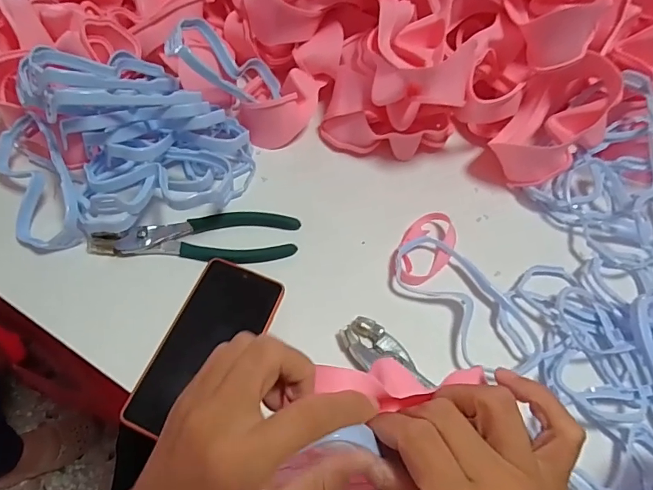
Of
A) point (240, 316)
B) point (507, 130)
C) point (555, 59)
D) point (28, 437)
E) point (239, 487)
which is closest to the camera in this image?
point (239, 487)

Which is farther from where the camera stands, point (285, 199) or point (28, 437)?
point (28, 437)

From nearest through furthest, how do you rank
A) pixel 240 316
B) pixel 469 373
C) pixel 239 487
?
pixel 239 487
pixel 469 373
pixel 240 316

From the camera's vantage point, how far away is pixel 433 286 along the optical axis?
45.0cm

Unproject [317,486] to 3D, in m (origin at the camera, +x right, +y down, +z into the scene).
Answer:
(-0.005, 0.109, 0.202)

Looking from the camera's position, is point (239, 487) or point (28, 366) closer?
point (239, 487)

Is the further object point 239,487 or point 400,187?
point 400,187

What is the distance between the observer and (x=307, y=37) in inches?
21.20

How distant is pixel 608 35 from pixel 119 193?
55.4cm

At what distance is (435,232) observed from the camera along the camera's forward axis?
0.48 metres

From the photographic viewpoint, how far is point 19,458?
0.88 metres

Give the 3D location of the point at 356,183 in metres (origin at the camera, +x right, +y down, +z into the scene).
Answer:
(0.033, -0.074, 0.551)

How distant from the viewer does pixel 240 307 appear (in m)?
0.40

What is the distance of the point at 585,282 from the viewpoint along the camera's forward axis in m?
0.46

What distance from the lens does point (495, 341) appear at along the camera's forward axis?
1.413 ft

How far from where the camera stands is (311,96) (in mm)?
527

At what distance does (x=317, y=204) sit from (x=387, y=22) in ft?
0.68

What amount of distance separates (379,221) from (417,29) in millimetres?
213

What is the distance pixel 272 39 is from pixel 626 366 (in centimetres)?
47.7

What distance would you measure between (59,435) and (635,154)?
115.3 centimetres

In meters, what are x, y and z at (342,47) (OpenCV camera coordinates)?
(0.016, -0.225, 0.522)

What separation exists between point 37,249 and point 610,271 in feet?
1.82

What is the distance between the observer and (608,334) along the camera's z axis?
1.431 ft
